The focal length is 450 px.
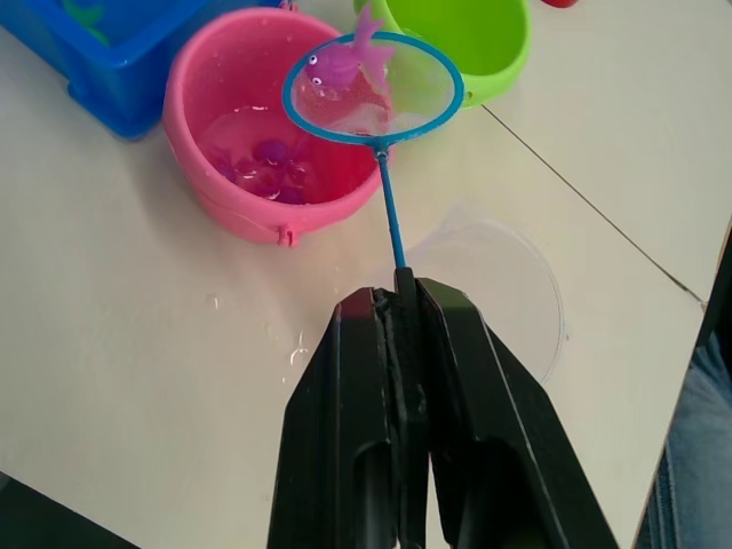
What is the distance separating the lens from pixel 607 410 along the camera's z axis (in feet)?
1.128

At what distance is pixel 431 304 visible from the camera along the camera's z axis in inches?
3.01

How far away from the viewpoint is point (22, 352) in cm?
22.4

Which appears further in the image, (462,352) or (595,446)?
(595,446)

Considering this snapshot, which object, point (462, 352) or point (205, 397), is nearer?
point (462, 352)

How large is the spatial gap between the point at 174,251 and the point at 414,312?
21.8cm

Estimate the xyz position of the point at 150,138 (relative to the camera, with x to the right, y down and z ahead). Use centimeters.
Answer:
(-13.2, -8.1, 27.1)

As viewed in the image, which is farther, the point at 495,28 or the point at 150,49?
the point at 495,28

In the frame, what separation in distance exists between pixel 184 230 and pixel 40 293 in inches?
3.17

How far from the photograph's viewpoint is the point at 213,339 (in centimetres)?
25.8

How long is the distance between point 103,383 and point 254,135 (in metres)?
0.164

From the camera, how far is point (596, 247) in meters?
0.382

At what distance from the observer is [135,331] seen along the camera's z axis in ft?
0.811

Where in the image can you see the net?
(375, 88)

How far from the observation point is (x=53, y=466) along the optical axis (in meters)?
0.218

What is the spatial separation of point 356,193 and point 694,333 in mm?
372

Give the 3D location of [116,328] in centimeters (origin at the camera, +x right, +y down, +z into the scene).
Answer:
(-13.8, 3.2, 24.4)

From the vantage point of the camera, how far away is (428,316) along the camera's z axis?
0.255 ft

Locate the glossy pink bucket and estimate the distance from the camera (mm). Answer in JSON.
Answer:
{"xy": [223, 136], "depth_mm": 266}
